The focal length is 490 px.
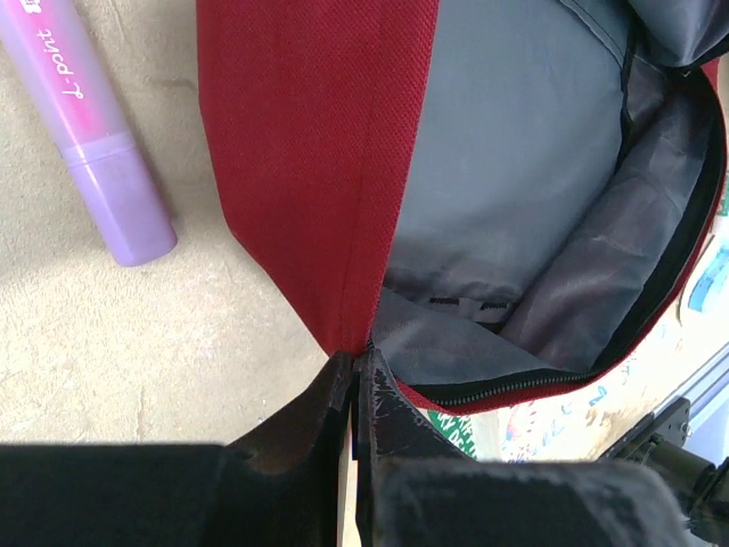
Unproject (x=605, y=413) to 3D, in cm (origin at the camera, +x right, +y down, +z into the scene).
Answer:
(23.9, 13.8, 47.0)

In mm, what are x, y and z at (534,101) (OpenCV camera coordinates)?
(94, -95, 267)

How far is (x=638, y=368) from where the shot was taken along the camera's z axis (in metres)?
0.491

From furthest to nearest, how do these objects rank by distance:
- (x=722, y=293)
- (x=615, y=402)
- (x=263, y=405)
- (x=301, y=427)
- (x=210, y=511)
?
(x=722, y=293)
(x=615, y=402)
(x=263, y=405)
(x=301, y=427)
(x=210, y=511)

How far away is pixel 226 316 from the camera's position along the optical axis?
226mm

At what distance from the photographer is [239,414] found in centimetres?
24.2

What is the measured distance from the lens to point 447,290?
0.253 metres

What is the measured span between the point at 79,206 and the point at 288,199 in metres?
0.094

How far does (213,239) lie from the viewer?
21.5cm

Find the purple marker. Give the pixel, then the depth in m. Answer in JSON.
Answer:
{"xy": [84, 124], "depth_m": 0.168}

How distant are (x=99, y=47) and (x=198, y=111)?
0.038m

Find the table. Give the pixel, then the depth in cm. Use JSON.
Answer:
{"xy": [34, 342], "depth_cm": 18.6}

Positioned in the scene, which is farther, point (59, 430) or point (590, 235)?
point (590, 235)

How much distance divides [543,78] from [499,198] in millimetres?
75

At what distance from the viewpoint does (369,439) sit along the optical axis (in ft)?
0.260

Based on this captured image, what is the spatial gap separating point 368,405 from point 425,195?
159mm

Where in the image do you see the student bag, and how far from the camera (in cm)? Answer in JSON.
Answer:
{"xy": [295, 171], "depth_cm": 13.2}

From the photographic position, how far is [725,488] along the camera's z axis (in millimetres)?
438

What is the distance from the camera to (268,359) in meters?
0.243

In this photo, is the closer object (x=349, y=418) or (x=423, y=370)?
(x=349, y=418)
